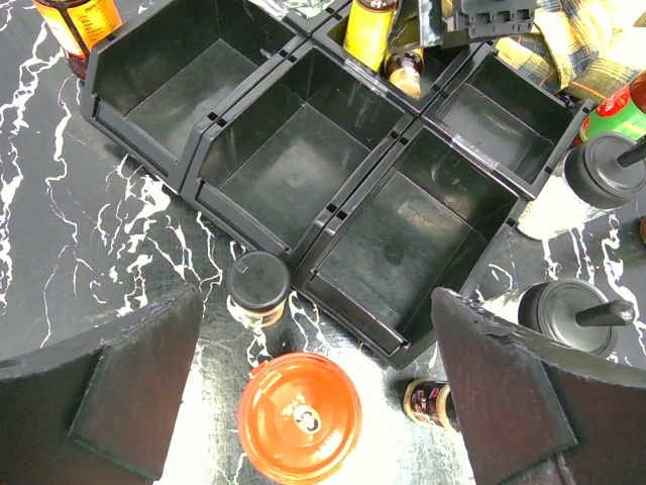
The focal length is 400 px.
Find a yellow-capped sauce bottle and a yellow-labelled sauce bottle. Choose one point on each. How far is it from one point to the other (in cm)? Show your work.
Yellow-capped sauce bottle: pixel (79, 22), depth ≈ 32.1 cm
Yellow-labelled sauce bottle: pixel (370, 15), depth ≈ 33.1 cm
Difference across the image ≈ 24.2 cm
Depth difference = 33.1 - 32.1 = 1.0 cm
Straight-line distance = √(difference across the image² + depth difference²) = √(24.2² + 1.0²) = 24.2 cm
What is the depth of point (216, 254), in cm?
36.0
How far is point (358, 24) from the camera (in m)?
0.34
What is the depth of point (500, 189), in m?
0.34
